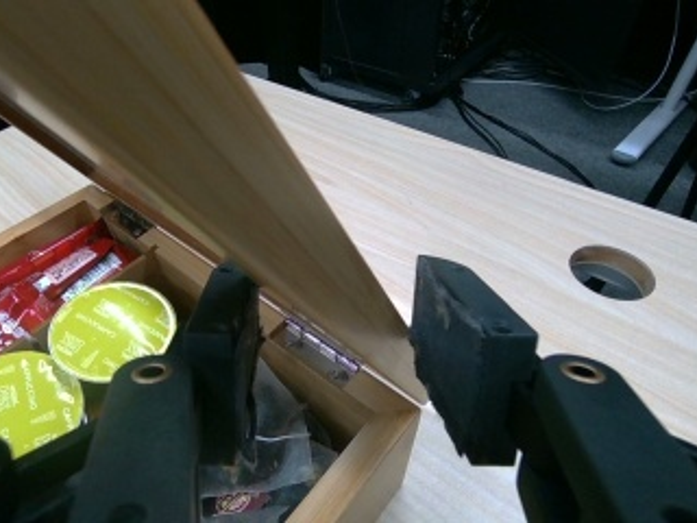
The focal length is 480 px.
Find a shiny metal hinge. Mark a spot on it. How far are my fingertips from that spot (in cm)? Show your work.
Where the fingertips would meet: at (332, 288), depth ≈ 11.2 cm
Shiny metal hinge: at (314, 349), depth ≈ 19.4 cm
Ahead = object depth - fingertip depth = 19.4 - 11.2 = 8.2 cm
Right of the fingertips ≈ -0.1 cm
Down from the fingertips ≈ 3.0 cm
Total distance = sqrt(ahead^2 + right^2 + down^2) = sqrt(8.2^2 + (-0.1)^2 + 3.0^2) = 8.7 cm
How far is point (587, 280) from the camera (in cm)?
31.6
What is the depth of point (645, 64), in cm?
165.7
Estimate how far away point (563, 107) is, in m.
1.70
